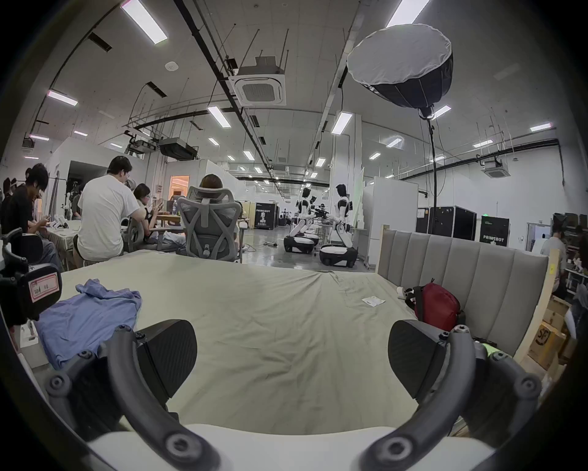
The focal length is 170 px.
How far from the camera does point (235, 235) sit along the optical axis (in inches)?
56.98

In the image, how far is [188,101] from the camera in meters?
3.763

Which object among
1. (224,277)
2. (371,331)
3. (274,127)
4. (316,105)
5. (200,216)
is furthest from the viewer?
(274,127)

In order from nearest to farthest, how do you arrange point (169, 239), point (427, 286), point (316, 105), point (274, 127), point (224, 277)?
point (427, 286) < point (224, 277) < point (169, 239) < point (316, 105) < point (274, 127)

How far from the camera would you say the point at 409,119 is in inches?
174.49

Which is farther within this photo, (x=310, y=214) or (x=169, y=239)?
(x=310, y=214)

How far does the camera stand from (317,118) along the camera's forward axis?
5.764m

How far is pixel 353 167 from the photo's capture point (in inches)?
225.95

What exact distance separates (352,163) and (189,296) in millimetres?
6386

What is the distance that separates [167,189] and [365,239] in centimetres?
782.5

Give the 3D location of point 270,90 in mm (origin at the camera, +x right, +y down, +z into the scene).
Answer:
(-452, -2766, 2550)

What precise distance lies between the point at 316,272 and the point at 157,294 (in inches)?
38.38

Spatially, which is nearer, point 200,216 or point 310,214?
point 200,216

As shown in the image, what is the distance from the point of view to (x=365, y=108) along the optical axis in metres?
4.619

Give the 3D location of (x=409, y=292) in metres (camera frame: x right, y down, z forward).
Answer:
(0.573, 0.279, 0.713)

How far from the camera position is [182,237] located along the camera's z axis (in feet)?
5.758

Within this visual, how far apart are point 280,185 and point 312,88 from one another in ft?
14.792

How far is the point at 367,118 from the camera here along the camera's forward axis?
5.289 m

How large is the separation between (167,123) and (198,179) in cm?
304.1

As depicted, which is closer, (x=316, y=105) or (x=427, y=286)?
(x=427, y=286)

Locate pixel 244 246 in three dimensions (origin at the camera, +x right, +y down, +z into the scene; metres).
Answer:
(-1.129, 0.257, 3.875)

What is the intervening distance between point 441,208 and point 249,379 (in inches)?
182.47

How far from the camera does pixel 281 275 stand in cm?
106.3
